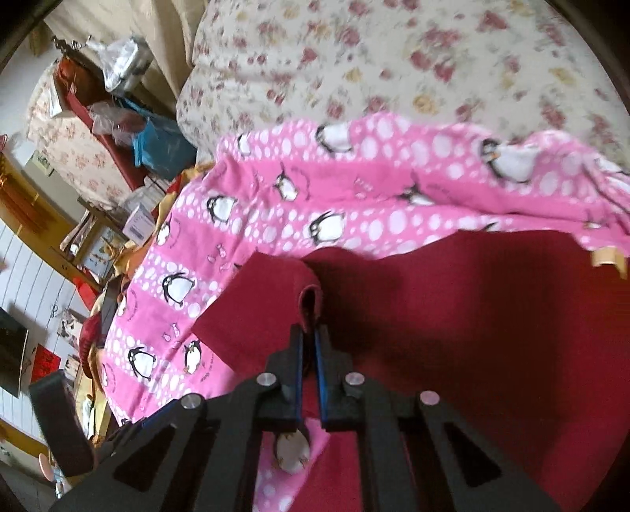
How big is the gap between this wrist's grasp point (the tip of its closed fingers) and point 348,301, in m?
0.05

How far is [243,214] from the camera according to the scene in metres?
0.34

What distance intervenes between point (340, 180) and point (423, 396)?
0.848ft

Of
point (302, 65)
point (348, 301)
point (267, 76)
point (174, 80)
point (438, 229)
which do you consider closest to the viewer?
point (348, 301)

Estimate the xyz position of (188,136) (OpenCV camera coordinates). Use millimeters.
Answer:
(-338, -387, 566)

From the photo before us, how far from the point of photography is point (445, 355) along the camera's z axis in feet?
0.39

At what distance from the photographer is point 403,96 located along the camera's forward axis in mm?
192

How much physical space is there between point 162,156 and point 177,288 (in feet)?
2.09

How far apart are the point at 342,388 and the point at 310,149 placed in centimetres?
28.2

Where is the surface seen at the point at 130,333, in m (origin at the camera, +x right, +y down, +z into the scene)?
(-0.272, 0.101, 0.298)

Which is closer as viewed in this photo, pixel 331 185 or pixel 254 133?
pixel 331 185

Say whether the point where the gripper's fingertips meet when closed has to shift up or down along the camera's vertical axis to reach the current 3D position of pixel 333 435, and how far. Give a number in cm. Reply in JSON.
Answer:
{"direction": "down", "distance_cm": 7.3}

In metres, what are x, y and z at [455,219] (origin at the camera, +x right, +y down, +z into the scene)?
(0.142, -0.047, 0.192)

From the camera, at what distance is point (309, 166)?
29.6 centimetres

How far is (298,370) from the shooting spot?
3.33 inches

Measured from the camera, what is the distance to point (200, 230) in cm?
35.4

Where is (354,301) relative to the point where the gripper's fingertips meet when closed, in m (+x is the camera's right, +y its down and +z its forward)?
(0.034, -0.014, 0.038)

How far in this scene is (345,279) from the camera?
0.590ft

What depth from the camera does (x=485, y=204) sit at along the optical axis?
0.552 ft

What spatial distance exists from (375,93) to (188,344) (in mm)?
399

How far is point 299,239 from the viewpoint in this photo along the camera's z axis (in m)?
0.32

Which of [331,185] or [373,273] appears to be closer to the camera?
[373,273]

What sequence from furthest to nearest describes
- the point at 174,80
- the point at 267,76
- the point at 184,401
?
1. the point at 174,80
2. the point at 267,76
3. the point at 184,401

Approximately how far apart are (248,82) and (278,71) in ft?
0.27

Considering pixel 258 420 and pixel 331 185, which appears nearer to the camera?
pixel 258 420

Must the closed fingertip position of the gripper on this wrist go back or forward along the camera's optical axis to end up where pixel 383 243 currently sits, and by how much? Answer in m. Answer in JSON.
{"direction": "forward", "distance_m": 0.106}

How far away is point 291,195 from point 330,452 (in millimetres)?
314
